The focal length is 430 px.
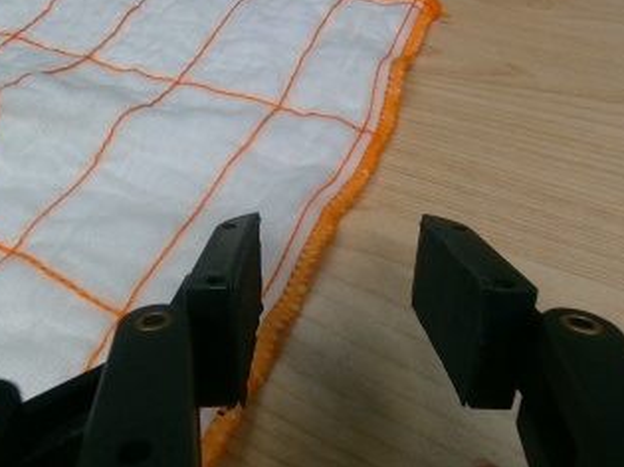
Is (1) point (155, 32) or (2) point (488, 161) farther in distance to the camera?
(1) point (155, 32)

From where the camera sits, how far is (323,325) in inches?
4.78

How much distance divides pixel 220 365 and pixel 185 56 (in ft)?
0.511

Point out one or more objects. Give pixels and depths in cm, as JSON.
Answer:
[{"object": "cloth", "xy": [76, 143], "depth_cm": 15.3}]

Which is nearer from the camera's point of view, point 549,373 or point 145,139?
point 549,373

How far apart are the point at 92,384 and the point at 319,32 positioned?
0.178 meters

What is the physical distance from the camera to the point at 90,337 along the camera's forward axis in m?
0.115

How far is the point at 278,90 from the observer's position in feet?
0.564

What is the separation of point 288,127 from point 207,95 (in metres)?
0.038

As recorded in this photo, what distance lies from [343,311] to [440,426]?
38 millimetres

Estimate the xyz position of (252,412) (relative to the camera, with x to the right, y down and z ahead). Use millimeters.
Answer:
(-15, 45, 108)

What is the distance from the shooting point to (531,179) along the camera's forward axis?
151 millimetres

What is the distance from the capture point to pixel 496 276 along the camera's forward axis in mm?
74

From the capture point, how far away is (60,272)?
0.126 metres

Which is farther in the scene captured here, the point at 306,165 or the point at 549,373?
the point at 306,165

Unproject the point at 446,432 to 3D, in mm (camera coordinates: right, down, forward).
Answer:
(33, 49, 107)

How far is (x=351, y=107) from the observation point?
16.6 cm

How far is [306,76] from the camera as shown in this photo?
176mm
